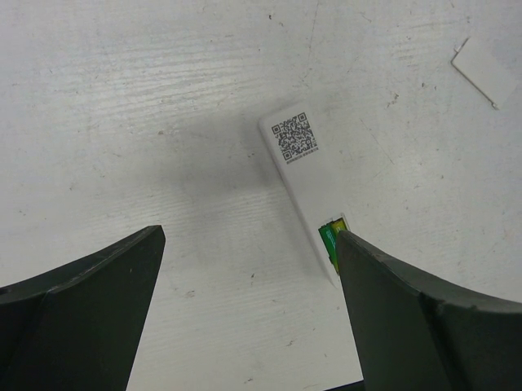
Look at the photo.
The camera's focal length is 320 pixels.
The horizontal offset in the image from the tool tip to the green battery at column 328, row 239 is 57 millimetres right.
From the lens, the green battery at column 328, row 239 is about 247 millimetres away.
